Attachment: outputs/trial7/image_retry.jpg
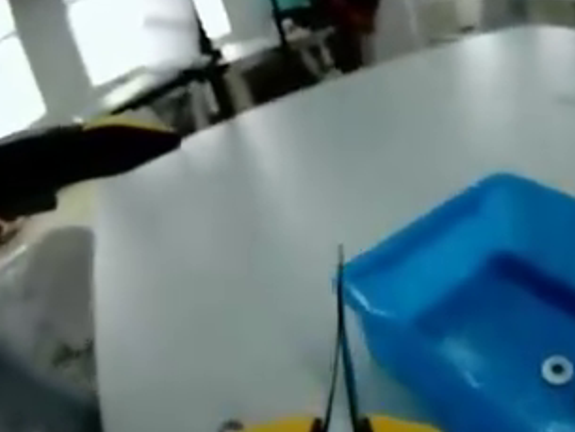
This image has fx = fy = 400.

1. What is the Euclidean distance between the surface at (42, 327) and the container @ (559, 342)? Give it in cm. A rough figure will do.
92
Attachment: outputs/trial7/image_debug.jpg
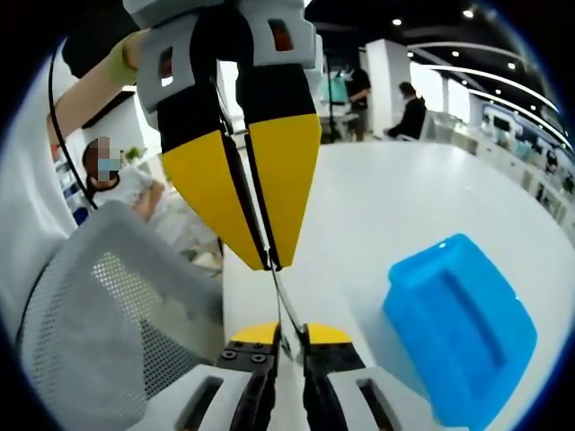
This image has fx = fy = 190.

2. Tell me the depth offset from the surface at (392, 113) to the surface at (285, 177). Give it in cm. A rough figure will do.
-249
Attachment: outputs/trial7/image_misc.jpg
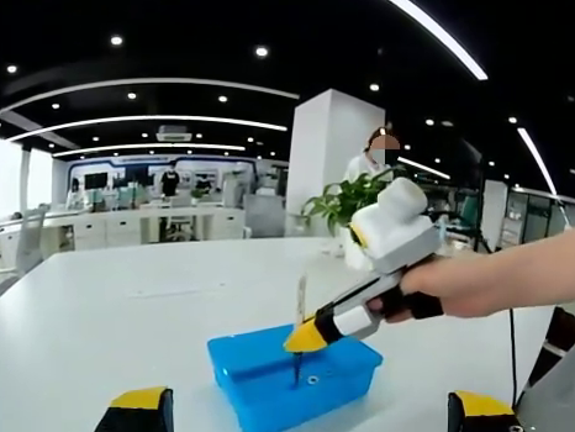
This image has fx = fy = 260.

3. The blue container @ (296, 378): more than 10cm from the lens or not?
Yes
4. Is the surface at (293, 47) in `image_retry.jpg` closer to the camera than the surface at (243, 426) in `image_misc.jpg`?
No
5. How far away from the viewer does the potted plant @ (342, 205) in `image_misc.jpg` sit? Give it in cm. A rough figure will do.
78
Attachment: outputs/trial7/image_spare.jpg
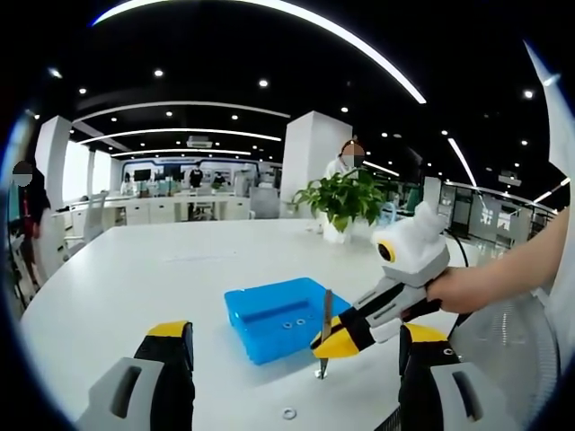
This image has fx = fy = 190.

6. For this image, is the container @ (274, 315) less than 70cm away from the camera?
Yes
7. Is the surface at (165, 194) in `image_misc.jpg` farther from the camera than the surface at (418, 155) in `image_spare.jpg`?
Yes
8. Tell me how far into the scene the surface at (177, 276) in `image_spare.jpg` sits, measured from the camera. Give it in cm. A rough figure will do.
39
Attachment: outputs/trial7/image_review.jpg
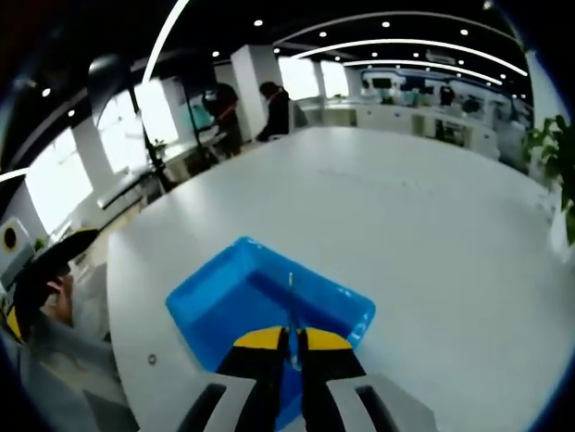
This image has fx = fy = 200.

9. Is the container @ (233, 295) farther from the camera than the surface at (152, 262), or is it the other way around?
surface at (152, 262)
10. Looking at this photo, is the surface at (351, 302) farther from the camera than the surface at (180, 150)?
No
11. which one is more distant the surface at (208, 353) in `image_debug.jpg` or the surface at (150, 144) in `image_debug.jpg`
surface at (150, 144) in `image_debug.jpg`
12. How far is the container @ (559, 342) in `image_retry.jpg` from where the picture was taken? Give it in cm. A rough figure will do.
15
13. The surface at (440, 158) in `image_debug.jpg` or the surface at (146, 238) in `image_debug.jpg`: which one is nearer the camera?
surface at (146, 238) in `image_debug.jpg`
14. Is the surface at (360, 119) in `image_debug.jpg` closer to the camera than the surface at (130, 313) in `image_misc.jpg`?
No
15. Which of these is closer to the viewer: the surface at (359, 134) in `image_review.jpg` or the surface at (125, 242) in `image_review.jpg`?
surface at (125, 242) in `image_review.jpg`
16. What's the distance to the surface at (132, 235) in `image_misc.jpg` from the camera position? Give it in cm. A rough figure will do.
219
